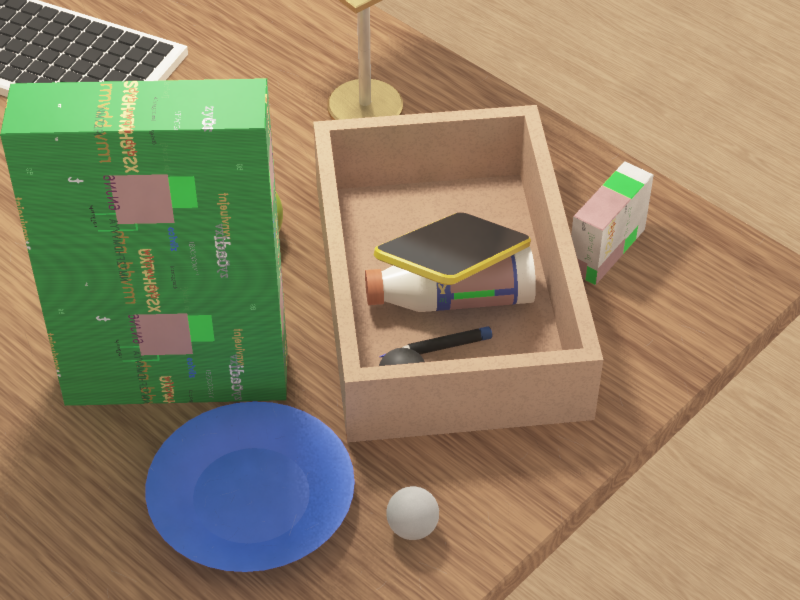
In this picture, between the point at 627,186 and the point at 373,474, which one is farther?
the point at 627,186

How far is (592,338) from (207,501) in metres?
0.324

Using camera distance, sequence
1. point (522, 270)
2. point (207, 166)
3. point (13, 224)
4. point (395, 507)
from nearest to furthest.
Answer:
point (207, 166) → point (395, 507) → point (522, 270) → point (13, 224)

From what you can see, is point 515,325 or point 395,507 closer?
point 395,507

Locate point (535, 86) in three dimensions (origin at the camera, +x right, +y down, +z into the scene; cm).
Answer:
(24.9, -39.2, 299.7)

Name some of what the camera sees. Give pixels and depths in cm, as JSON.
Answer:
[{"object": "phone", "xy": [452, 248], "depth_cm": 131.3}, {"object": "ball", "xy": [412, 513], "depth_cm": 120.8}]

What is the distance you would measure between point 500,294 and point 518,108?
0.191 meters

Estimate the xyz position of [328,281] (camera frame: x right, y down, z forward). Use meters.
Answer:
(-0.062, -0.016, 1.405)

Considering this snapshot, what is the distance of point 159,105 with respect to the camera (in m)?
1.124

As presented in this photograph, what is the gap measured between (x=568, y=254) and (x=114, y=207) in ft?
1.259

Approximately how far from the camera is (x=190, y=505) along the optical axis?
1.250 metres

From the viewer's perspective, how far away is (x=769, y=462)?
242.2cm

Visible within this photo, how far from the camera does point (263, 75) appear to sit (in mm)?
1601

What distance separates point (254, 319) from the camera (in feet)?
4.106

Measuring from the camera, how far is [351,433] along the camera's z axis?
4.232 ft

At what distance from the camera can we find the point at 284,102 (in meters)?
1.574

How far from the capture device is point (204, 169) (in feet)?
3.722

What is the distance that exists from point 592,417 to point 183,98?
1.393 feet
